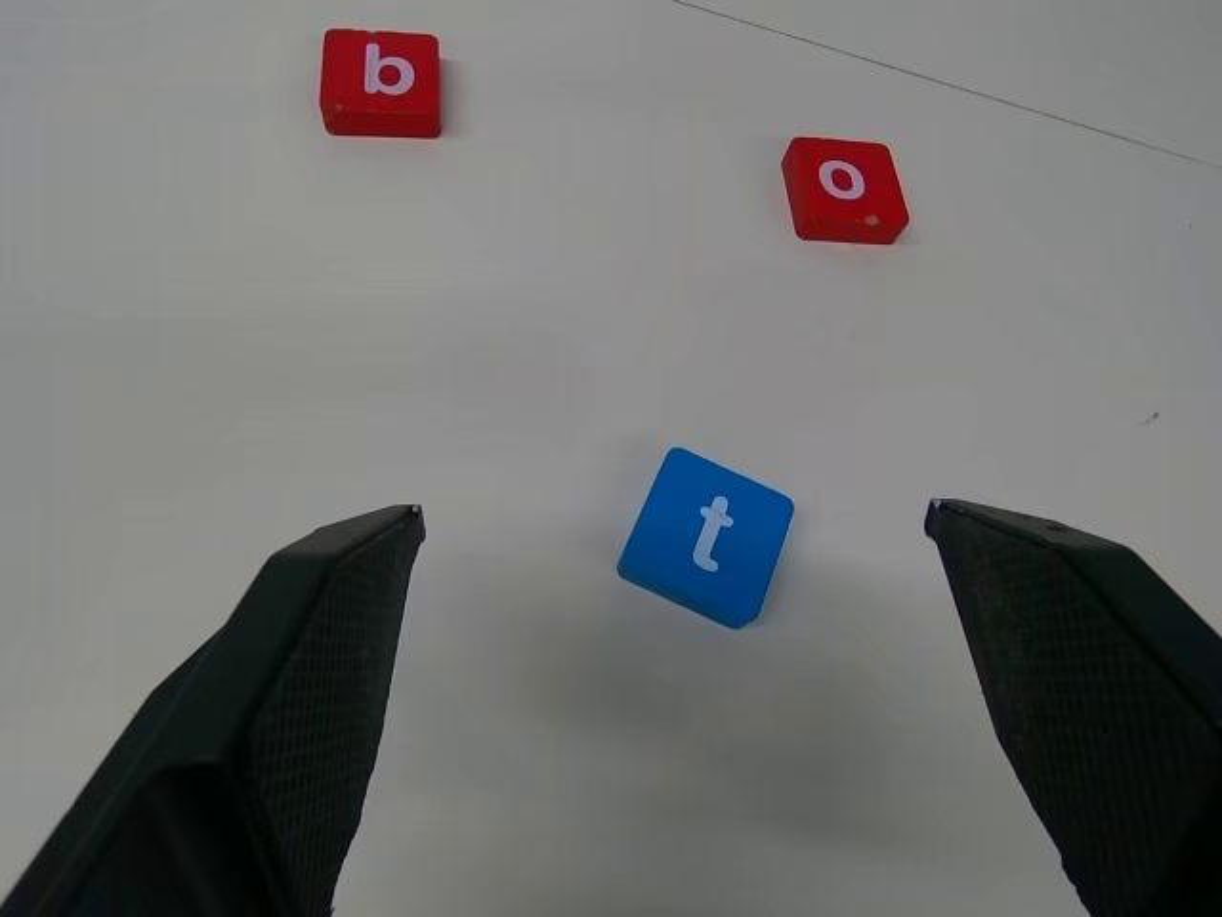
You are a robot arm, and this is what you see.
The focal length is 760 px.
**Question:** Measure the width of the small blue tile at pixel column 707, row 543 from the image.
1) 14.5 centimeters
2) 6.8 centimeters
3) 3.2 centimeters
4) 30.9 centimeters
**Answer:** 3

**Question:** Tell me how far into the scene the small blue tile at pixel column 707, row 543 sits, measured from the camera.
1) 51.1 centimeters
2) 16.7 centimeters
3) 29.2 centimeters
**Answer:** 2

